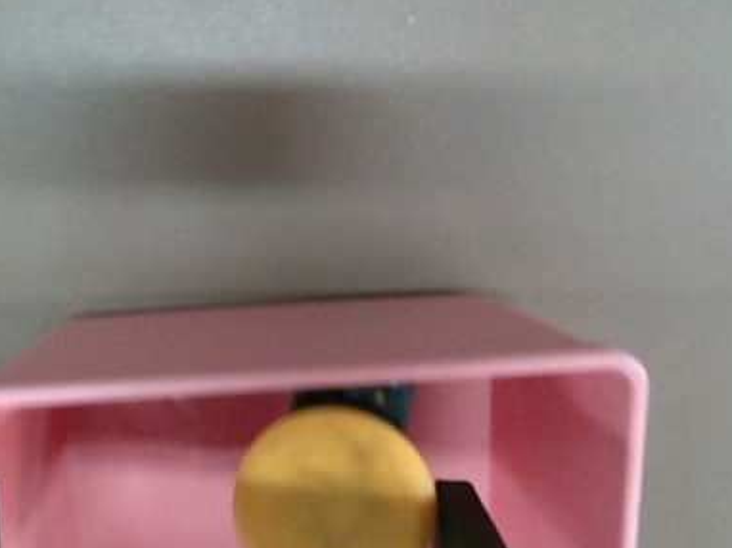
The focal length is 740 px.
(1) What's the depth to the yellow button at column 334, row 512?
Solution: 5.6 inches
(2) Under 10 inches from the camera, the pink box at column 286, row 334?
Solution: yes
(3) Find the depth of the point at column 566, row 148.
Solution: 8.7 inches
